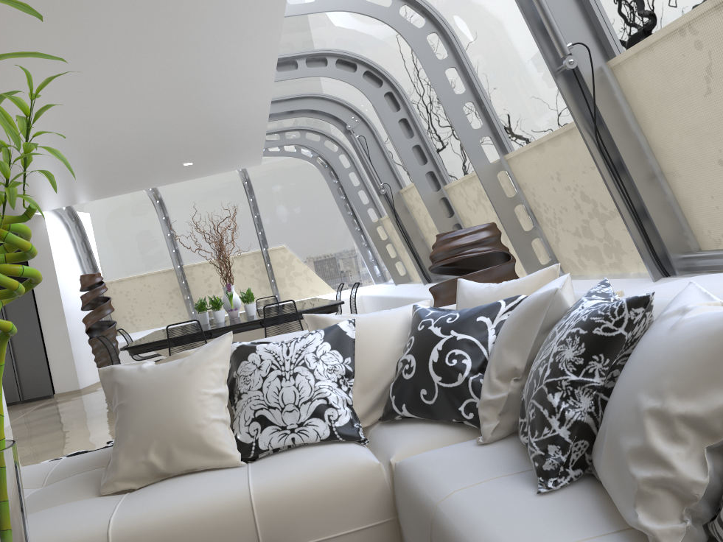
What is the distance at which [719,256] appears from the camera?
327 centimetres

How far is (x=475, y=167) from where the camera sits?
16.5ft

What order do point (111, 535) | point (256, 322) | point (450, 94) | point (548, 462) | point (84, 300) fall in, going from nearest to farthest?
point (548, 462)
point (111, 535)
point (450, 94)
point (256, 322)
point (84, 300)

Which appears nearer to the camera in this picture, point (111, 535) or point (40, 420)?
point (111, 535)

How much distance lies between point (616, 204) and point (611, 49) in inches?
32.0

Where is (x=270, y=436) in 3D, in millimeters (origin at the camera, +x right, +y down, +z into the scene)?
(-349, 632, 2498)

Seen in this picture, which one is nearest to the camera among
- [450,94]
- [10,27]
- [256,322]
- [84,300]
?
[10,27]

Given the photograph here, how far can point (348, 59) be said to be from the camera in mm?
6449

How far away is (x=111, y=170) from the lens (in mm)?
8176

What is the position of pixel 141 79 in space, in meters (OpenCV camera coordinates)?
(-1.73, -1.51, 5.13)

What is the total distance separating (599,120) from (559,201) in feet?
3.65

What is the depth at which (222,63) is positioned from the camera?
5.16 meters

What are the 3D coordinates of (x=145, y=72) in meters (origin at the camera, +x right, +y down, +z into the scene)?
(-1.66, -1.52, 5.01)

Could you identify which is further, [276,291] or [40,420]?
[276,291]

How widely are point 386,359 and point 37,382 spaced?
374 inches

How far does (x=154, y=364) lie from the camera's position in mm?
2684

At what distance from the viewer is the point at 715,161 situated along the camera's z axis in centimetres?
310

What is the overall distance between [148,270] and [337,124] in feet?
17.6

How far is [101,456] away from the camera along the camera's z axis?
306cm

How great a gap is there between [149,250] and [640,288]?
31.2 ft

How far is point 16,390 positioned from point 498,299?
33.0 feet

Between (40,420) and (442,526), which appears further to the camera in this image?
(40,420)

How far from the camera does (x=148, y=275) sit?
11.5 m
